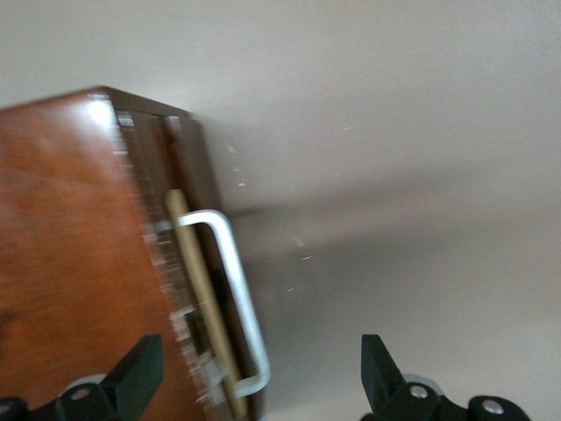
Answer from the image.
L/R of the drawer seen at (189,289) w.r.t. gripper: left
forward TCP travel left to the drawer seen at (189,289): 7.7 cm
